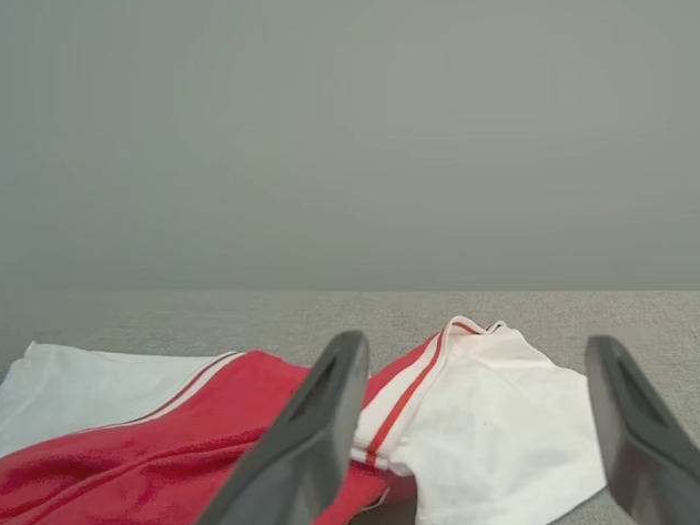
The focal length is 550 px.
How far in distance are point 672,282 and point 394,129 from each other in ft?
1.219

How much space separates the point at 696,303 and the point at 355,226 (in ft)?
1.290

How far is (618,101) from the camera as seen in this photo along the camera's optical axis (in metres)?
0.517

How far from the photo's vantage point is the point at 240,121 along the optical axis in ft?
2.067

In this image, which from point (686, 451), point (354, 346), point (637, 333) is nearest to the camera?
point (686, 451)

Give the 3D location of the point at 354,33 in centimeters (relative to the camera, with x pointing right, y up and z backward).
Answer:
(0.6, 22.3, -55.5)

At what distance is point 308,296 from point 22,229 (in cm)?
52.1

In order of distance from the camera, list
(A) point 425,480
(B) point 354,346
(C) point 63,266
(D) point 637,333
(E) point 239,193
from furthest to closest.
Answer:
1. (C) point 63,266
2. (E) point 239,193
3. (D) point 637,333
4. (A) point 425,480
5. (B) point 354,346

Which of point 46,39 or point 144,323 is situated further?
point 46,39

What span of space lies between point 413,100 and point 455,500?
0.452 metres

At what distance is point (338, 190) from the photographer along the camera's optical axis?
64.2 centimetres

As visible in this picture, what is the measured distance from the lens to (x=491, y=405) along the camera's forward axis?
0.789 feet

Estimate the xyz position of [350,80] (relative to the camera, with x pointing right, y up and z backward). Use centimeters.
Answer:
(0.2, 18.6, -57.9)

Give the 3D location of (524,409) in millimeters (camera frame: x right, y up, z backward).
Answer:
(81, -69, -243)

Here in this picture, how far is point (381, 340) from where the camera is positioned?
1.166ft

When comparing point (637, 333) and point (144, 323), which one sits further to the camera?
point (144, 323)

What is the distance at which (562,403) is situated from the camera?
25.0 cm

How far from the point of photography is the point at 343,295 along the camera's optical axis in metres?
0.431

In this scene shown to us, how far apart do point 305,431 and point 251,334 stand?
0.304 meters

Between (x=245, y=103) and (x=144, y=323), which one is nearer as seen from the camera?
(x=144, y=323)

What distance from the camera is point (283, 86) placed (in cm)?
59.9

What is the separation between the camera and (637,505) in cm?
7.1

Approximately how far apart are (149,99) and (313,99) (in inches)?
7.15
